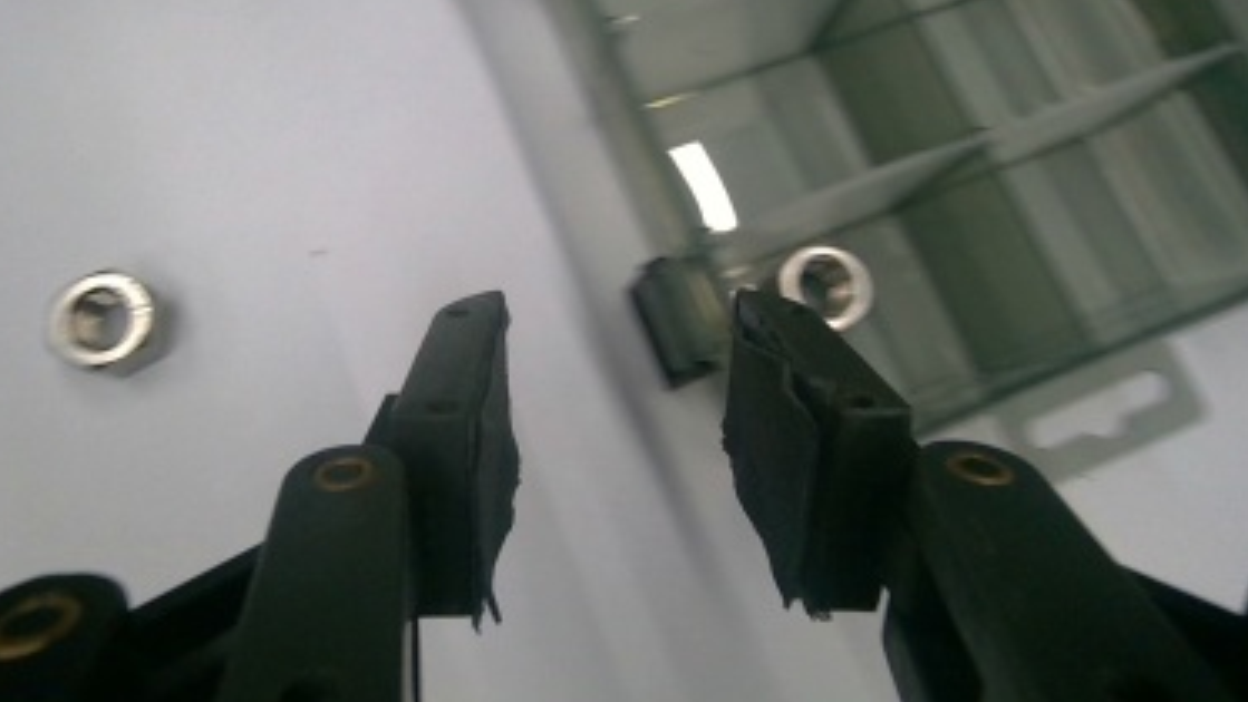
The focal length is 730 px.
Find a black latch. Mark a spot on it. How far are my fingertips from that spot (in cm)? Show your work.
Where the fingertips would meet: pixel (615, 346), depth ~ 11.2 cm
Black latch: pixel (670, 315), depth ~ 15.0 cm
Ahead = object depth - fingertip depth = 15.0 - 11.2 = 3.8 cm
Right of the fingertips ~ 1.4 cm
Down from the fingertips ~ -0.4 cm
Distance = sqrt(ahead**2 + right**2 + down**2) = sqrt(3.8**2 + 1.4**2 + (-0.4)**2) = 4.1 cm
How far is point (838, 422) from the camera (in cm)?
7.1
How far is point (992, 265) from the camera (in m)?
0.157
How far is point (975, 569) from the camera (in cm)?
5.6
